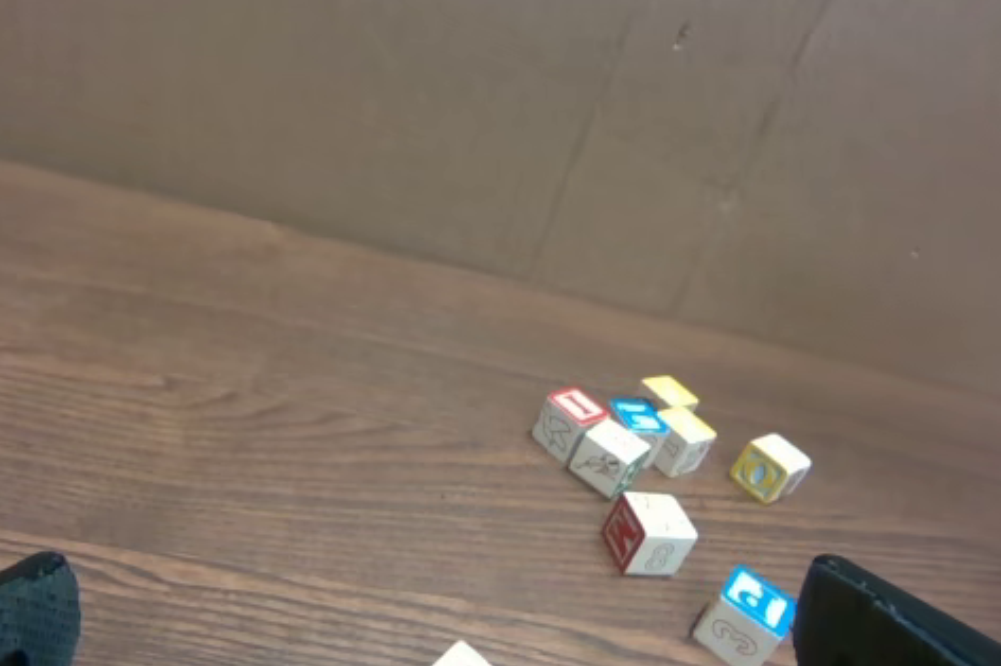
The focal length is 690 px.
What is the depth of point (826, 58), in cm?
54.2
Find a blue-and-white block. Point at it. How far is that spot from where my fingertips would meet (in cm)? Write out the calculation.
Where the fingertips would meet: pixel (420, 594), depth ~ 9.5 cm
Blue-and-white block: pixel (743, 626), depth ~ 30.4 cm
Forward = object depth - fingertip depth = 30.4 - 9.5 = 20.9 cm
Right of the fingertips ~ 14.1 cm
Down from the fingertips ~ 8.9 cm
Total distance = sqrt(forward**2 + right**2 + down**2) = sqrt(20.9**2 + 14.1**2 + 8.9**2) = 26.7 cm
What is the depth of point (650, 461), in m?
0.426
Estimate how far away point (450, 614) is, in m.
0.298
